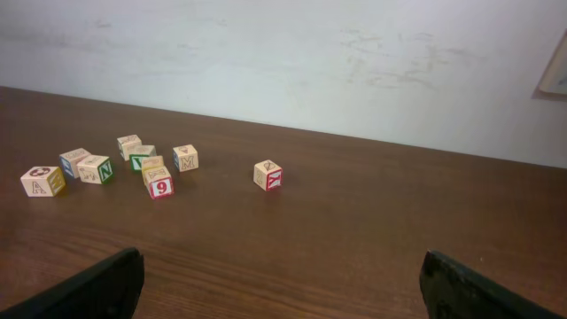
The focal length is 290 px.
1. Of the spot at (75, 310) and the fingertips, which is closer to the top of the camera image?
the fingertips
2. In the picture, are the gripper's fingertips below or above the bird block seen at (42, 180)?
below
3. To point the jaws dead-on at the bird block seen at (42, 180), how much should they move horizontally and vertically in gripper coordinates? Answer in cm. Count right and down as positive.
[-30.6, 10.5]
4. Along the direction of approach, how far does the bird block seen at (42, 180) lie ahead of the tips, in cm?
24.4
